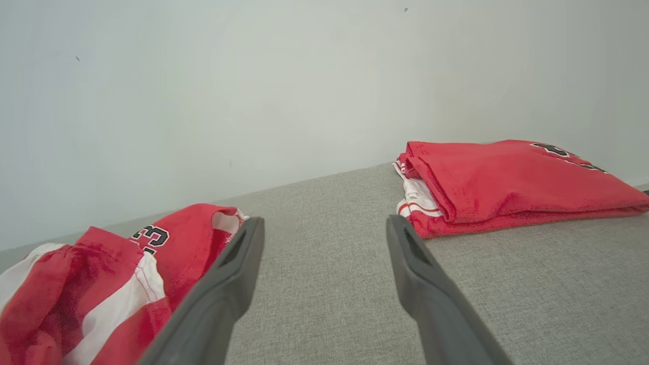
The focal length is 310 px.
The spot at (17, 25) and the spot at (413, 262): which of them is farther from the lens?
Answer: the spot at (17, 25)
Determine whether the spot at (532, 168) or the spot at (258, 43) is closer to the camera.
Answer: the spot at (532, 168)
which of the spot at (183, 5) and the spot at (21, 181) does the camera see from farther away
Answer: the spot at (21, 181)
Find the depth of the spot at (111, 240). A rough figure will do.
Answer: 25 cm
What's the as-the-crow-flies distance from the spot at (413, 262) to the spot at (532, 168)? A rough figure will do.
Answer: 27 cm
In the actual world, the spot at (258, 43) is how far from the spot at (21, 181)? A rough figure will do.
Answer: 56 cm
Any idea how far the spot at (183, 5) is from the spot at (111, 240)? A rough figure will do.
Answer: 44 cm
